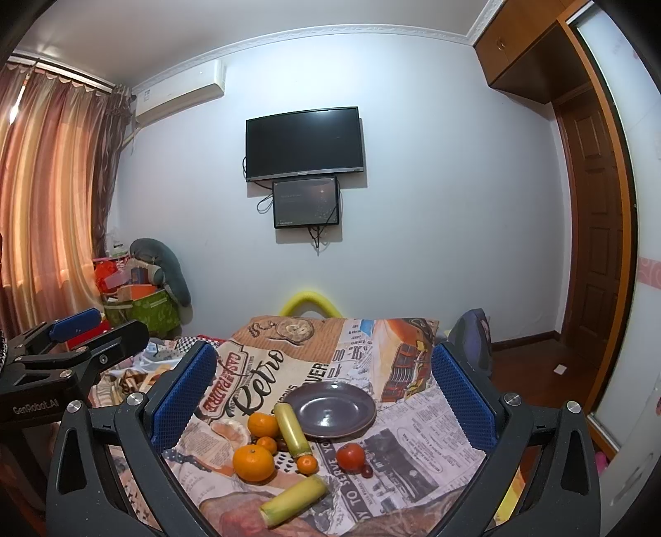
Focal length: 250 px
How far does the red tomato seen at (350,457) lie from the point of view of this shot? Along the camera's viewing axis, the red tomato seen at (350,457) is 0.32 m out.
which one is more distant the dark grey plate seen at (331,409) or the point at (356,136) Comparing the dark grey plate seen at (331,409) with the point at (356,136), the object at greater depth is the point at (356,136).
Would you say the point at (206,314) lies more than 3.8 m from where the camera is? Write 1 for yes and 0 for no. 0
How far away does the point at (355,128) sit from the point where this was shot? Along the camera's viewing axis, the point at (355,128) is 1.36 m out.
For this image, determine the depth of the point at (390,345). The estimated depth of the point at (390,345) from the camera is 0.70 m.
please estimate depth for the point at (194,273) The point at (194,273) lies at roughly 1.67 m from the camera.
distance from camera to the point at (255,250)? Along the camera's viewing axis, the point at (255,250) is 1.61 m out.
